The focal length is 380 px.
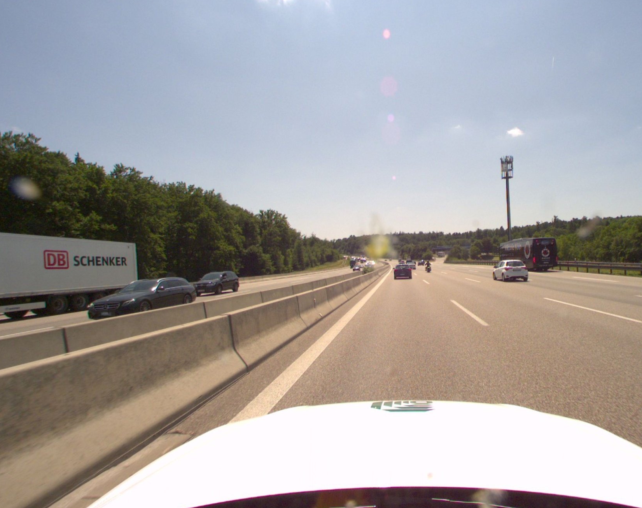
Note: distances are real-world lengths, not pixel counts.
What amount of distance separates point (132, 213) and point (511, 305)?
247 ft

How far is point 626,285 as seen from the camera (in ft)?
60.0

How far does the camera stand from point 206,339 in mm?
5052

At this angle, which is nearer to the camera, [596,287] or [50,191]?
[596,287]

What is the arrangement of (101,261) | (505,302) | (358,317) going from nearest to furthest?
1. (358,317)
2. (505,302)
3. (101,261)

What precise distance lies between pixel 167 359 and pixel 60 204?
7311cm

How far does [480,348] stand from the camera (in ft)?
21.0

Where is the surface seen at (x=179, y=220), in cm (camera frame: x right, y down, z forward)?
(-2806, -694, 8668)

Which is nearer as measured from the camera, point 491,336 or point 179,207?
point 491,336

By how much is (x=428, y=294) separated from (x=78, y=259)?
19134 millimetres

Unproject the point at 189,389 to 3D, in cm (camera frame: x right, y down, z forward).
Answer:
(-134, 143, 441)

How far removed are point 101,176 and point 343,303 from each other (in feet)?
221

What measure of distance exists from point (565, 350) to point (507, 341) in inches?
43.4

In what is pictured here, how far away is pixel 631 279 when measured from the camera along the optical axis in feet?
72.5

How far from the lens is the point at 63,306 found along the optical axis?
2275 cm

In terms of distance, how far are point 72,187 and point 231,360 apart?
67.1 meters

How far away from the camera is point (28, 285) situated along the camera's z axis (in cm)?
2092

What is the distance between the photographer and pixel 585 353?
5.56m

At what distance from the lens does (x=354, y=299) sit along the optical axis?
17697 millimetres

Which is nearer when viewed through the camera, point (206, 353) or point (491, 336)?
point (206, 353)

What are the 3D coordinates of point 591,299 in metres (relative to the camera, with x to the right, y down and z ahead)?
(10.56, 1.77, 12.91)

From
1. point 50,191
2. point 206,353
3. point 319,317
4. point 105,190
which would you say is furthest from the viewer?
point 105,190

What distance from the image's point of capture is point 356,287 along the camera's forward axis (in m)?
20.5
